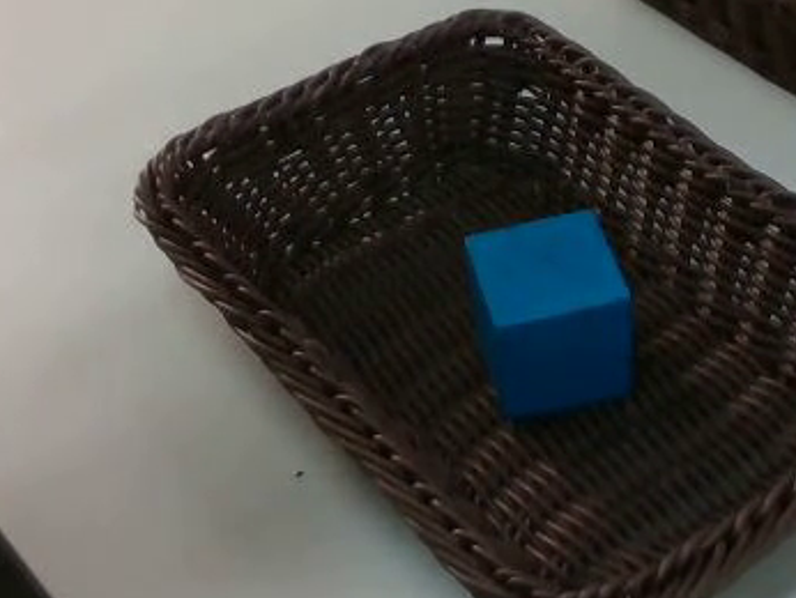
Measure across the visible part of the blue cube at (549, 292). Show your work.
Real span ≈ 7.0 cm
Opposite edges: (533, 222), (576, 410)
Apparent span = √((576 − 533)² + (410 − 222)²) = 193 px
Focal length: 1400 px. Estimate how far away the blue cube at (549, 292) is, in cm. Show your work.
Distance from the camera = focal length × real span ÷ apparent span = 1400 × 7.0 ÷ 193 = 50.8 cm
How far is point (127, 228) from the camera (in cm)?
61.5
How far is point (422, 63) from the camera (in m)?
0.592
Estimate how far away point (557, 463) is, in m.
0.498
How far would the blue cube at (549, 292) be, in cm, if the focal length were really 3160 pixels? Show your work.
Distance from the camera = focal length × real span ÷ apparent span = 3160 × 7.0 ÷ 193 = 114.6 cm
